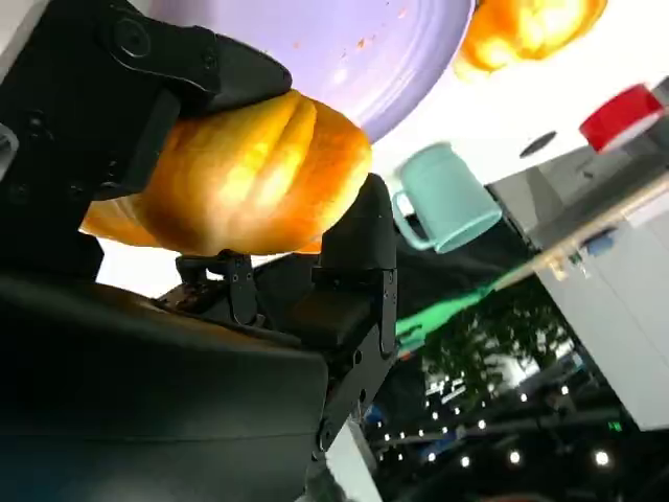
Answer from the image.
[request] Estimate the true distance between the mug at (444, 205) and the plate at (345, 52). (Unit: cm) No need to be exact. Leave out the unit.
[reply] 20
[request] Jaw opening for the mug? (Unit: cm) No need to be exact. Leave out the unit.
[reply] 9
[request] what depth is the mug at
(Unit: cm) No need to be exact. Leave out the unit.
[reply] 40
